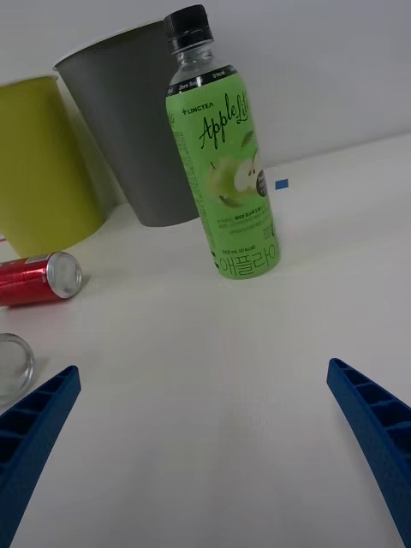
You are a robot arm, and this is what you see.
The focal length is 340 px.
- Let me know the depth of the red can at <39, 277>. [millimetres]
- 354 mm
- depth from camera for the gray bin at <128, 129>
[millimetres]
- 404 mm
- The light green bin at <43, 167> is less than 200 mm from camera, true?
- no
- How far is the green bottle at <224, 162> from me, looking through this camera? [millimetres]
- 251 mm
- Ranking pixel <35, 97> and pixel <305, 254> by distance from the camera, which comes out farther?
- pixel <35, 97>
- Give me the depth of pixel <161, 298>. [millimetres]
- 322 mm
